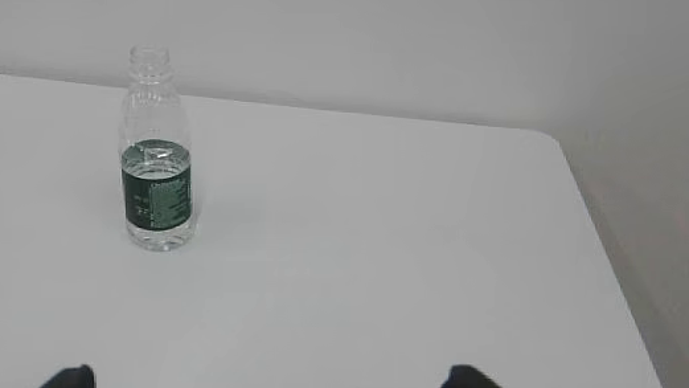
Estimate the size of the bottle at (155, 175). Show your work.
Actual size ≈ 16.8 cm
Edges: (149, 47), (159, 249)
Size in the image = sqrt((159 - 149)^2 + (249 - 47)^2) = 202 px
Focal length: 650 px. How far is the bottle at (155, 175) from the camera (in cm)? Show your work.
Depth = focal length * actual size / size in the image = 650 * 16.8 / 202 = 54.1 cm
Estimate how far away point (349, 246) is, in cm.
58.9
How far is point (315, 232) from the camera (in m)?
0.601
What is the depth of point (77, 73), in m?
0.823
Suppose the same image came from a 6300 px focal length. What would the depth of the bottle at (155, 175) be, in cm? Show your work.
Depth = focal length * actual size / size in the image = 6300 * 16.8 / 202 = 524.0 cm
